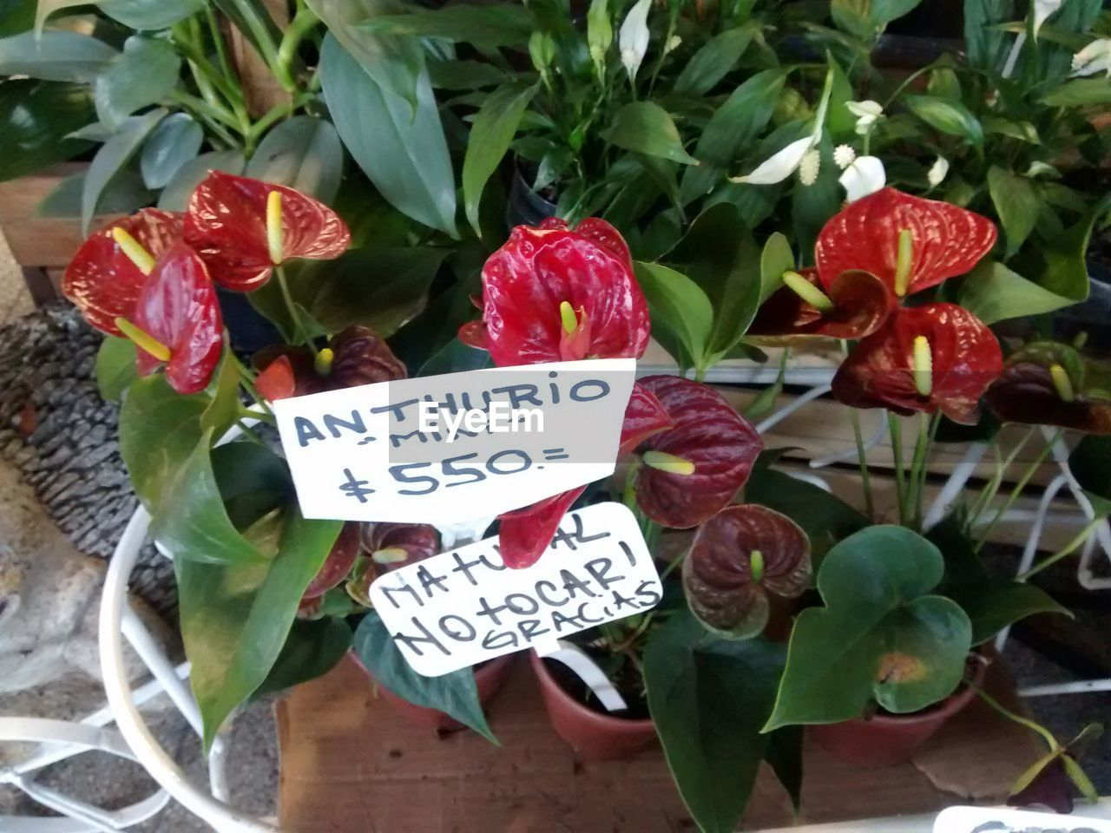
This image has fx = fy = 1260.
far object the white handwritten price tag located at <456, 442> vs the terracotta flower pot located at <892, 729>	The terracotta flower pot.
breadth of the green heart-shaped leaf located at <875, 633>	9 cm.
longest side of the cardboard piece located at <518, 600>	14 cm.
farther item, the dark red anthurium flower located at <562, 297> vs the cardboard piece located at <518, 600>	The cardboard piece.
